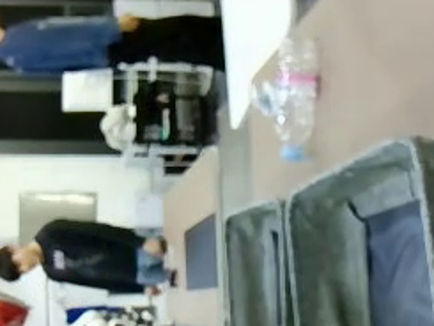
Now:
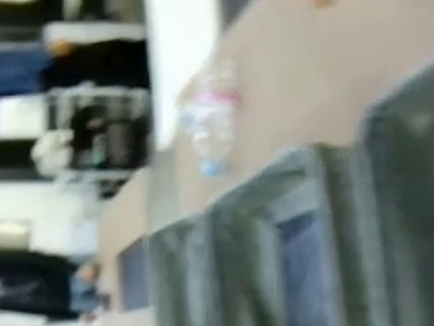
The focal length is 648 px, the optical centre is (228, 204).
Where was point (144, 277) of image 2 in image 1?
[212, 257]
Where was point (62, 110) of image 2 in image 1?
[130, 85]
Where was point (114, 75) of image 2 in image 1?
[182, 51]
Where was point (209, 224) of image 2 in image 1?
[290, 215]
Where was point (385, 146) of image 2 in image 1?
out of view
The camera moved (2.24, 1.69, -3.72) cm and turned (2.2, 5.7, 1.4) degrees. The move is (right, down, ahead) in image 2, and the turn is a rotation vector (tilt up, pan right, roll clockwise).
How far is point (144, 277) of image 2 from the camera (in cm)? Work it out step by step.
In image 1: (212, 257)
Lens distortion: small
Corrected for the turn = (212, 257) rotated by (-2.2, -5.7, -1.4) degrees = (149, 284)
Disparity in y = 284 - 277 = 7 px, too small to triangulate
Depth by eye ≈ 213.2 cm
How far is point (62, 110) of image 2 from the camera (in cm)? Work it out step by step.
In image 1: (130, 85)
Lens distortion: too large to triangulate
Depth by eye ≈ 501.4 cm
